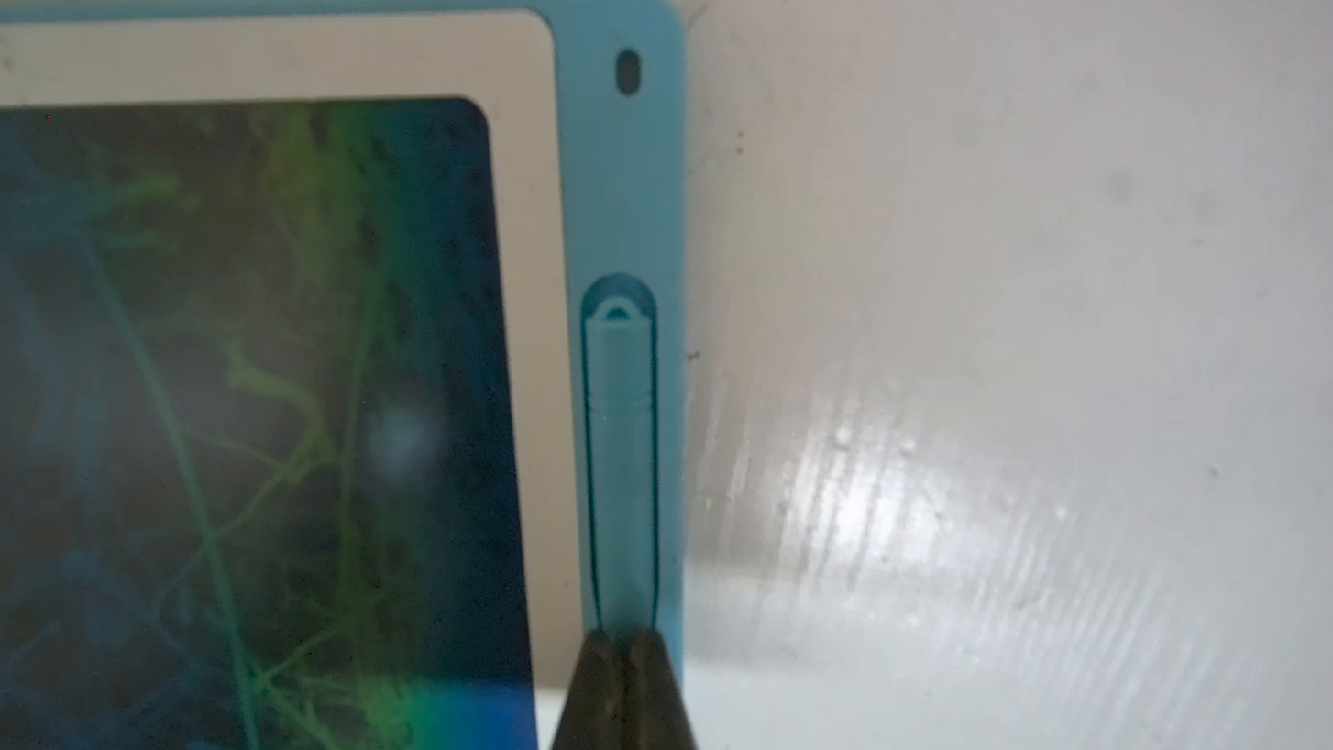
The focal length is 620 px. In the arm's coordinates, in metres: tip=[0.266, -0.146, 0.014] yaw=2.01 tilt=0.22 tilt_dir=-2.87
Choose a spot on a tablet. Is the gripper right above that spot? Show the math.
Tablet: at (178, 302)
Where the gripper would land: (622, 634)
Gap right in the picture ≈ -0.057 m
Gap up in the picture ≈ 0.055 m
Picture right, in the arm's axes = (cos(yaw), sin(yaw)) = (cos(2.01), sin(2.01)) = (-0.425, 0.905)
Picture up, in the arm's axes = (-sin(yaw), cos(yaw)) = (-0.905, -0.425)
Move = gap right * picture right + gap up * picture up = -0.057 * (-0.425, 0.905) + 0.055 * (-0.905, -0.425) = (-0.026, -0.075) m
New position = tip + move = (0.266, -0.146) + (-0.026, -0.075) = (0.240, -0.221) m
Length of the move = sqrt((-0.026)^2 + (-0.075)^2) = 0.079 m
Lined up (within 0.02 m)? 0.079 >= 0.02, so no
